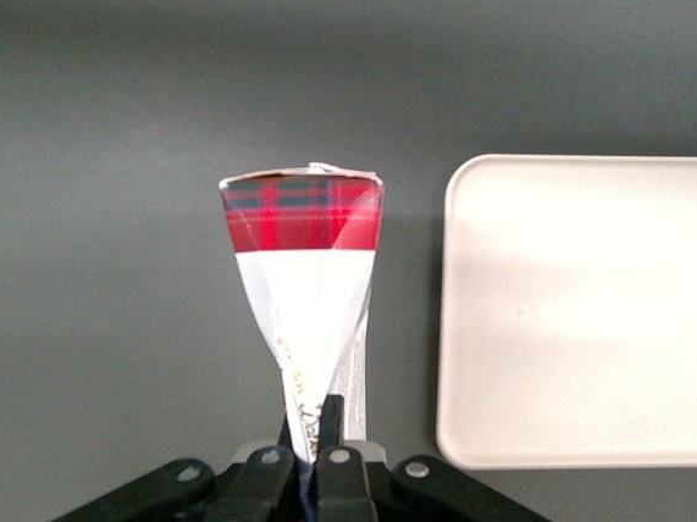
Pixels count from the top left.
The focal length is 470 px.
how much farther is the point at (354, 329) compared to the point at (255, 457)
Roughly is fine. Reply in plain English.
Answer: by 0.03 m
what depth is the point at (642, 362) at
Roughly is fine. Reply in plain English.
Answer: Somewhere near 0.40 m.
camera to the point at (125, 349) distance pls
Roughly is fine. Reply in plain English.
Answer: I'd estimate 0.39 m.
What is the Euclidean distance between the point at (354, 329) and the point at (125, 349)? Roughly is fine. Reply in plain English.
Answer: Roughly 0.31 m.
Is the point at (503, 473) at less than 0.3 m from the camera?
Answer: No.
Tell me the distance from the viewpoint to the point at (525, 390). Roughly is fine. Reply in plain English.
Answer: Its depth is about 0.40 m.
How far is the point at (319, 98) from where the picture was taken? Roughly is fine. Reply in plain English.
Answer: That's 0.37 m.
